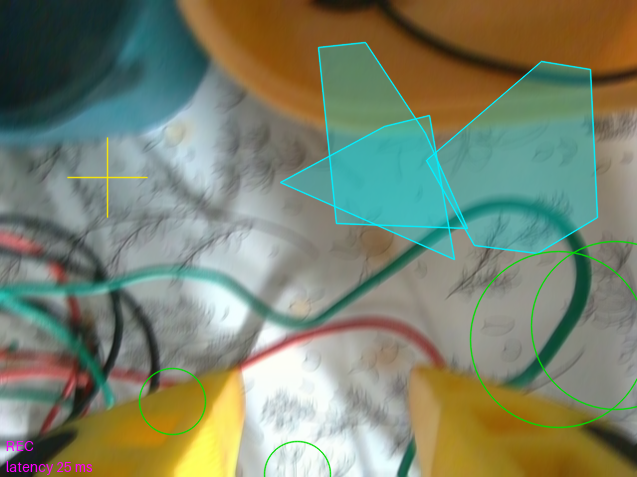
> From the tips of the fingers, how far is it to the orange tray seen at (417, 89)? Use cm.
10.8 cm
